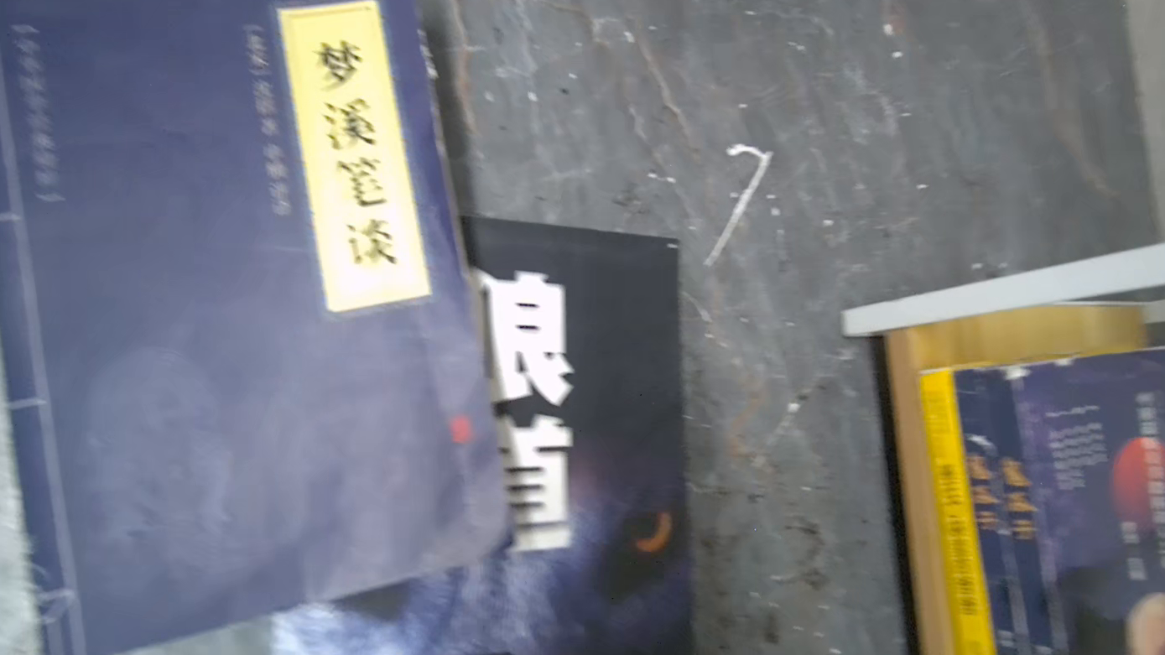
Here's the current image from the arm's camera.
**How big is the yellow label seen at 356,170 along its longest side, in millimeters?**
Around 90 millimeters.

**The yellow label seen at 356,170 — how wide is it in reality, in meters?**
Around 0.031 meters.

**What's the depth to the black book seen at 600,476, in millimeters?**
Around 210 millimeters.

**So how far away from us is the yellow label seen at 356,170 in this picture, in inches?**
Around 6.9 inches.

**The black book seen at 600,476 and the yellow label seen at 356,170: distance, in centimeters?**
Around 12.7 centimeters.

